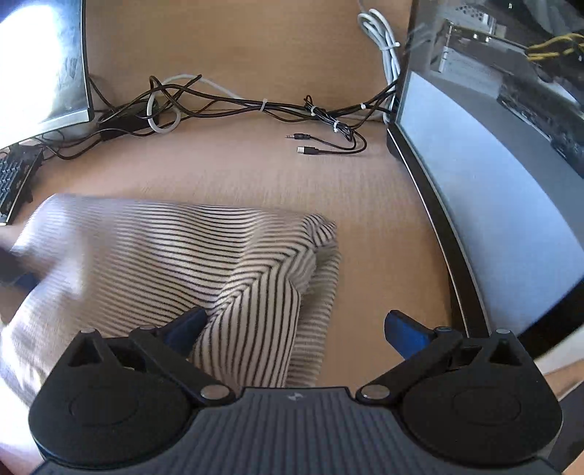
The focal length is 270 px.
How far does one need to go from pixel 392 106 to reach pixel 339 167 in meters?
0.167

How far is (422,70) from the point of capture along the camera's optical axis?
274 millimetres

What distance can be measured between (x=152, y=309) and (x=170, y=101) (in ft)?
1.062

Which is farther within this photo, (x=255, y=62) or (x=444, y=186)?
(x=255, y=62)

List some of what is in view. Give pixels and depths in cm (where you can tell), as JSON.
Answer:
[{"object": "keyboard", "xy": [15, 179]}, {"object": "desk", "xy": [256, 40], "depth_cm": 32.0}, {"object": "monitor", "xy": [40, 62]}]

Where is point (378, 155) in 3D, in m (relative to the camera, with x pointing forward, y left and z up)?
(0.340, -0.107, 0.124)

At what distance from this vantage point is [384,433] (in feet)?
0.140

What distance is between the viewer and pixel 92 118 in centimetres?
21.8

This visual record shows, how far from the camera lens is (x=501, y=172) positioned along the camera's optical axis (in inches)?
5.61

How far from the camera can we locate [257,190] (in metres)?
0.279

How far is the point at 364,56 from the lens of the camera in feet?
1.087

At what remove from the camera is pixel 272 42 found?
322 millimetres

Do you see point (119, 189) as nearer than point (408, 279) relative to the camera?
No

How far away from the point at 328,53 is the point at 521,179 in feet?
1.121

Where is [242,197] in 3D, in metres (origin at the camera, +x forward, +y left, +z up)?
(0.271, 0.056, 0.052)

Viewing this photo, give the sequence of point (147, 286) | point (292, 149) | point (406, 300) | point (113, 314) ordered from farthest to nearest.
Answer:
point (292, 149) > point (406, 300) > point (147, 286) > point (113, 314)

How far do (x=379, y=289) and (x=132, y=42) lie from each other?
529mm

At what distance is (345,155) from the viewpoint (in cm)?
33.3
